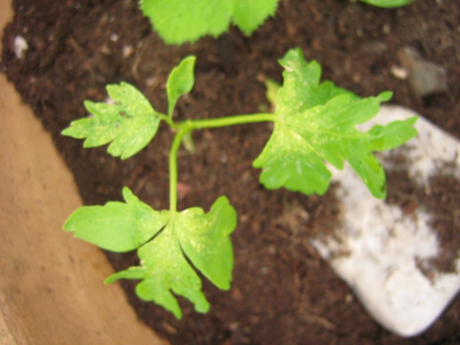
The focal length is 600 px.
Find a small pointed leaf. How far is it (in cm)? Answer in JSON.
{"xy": [118, 122], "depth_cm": 16.1}
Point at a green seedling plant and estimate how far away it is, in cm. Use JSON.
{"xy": [280, 164], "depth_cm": 17.0}
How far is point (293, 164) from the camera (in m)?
0.17
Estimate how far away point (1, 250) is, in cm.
16.1
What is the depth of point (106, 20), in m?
0.21
